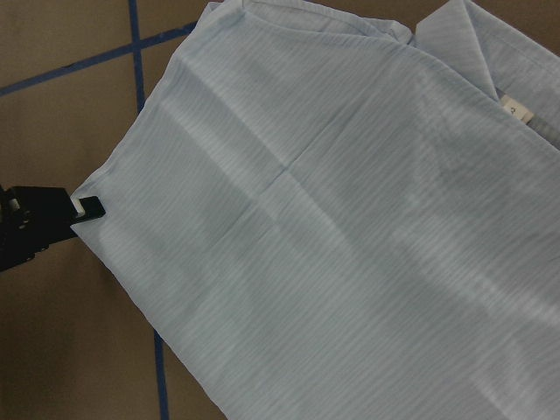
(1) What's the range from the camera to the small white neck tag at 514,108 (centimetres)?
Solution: Close to 29.5 cm.
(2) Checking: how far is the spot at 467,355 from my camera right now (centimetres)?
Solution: Maybe 29.8 cm.
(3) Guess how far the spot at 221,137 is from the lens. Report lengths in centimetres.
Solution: Estimated at 37.8 cm.
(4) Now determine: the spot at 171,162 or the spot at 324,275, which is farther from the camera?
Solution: I'd go with the spot at 171,162.
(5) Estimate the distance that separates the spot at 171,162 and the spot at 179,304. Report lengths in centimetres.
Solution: Looks like 13.7 cm.
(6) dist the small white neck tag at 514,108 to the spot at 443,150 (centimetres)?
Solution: I get 5.6 cm.
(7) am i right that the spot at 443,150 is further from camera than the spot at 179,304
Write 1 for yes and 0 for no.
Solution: 0
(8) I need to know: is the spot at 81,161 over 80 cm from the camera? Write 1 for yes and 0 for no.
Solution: 0
